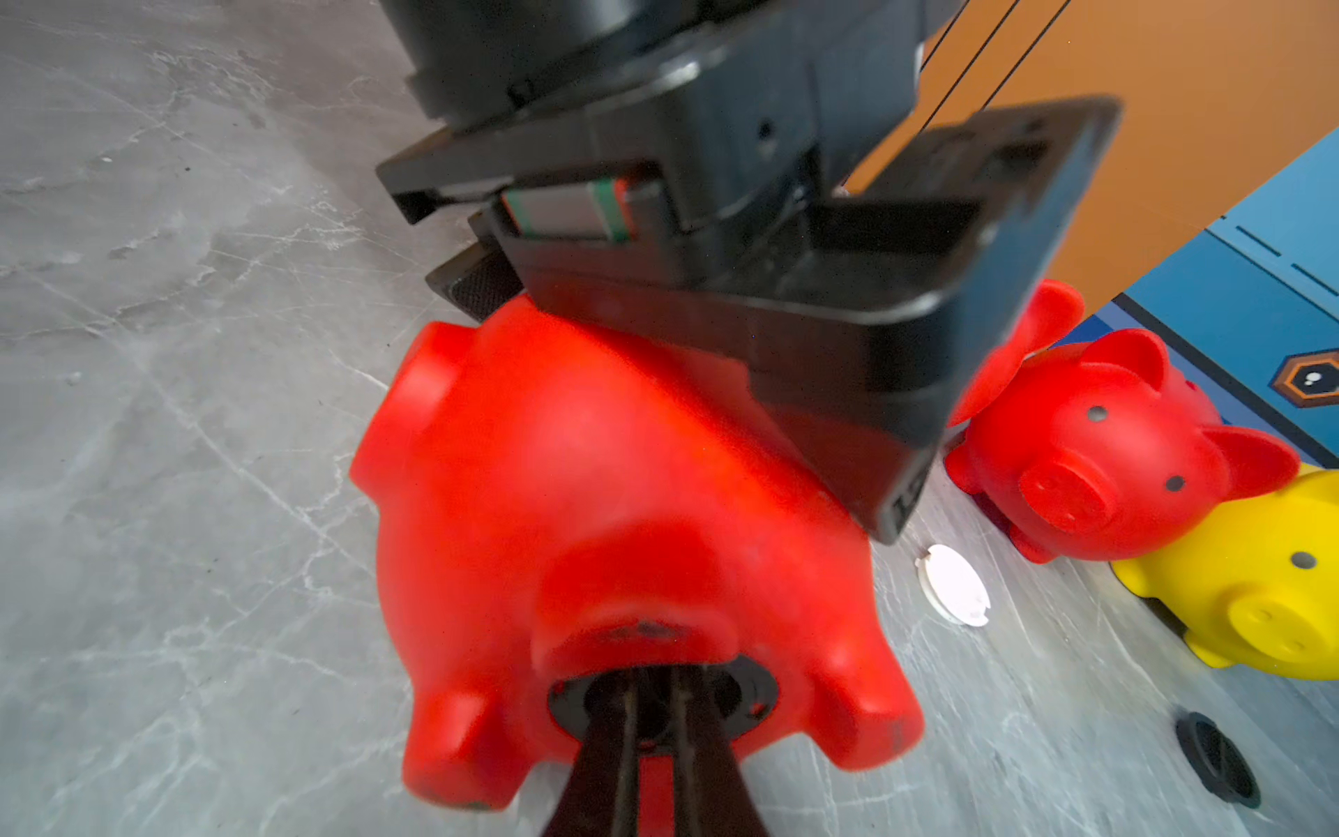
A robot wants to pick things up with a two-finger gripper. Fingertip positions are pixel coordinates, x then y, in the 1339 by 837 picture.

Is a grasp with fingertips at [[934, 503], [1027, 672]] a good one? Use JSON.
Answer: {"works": false, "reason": "slips"}

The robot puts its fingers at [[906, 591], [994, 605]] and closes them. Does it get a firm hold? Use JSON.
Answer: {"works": false, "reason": "blocked"}

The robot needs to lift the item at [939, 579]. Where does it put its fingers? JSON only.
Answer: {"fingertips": [[912, 531], [990, 655]]}

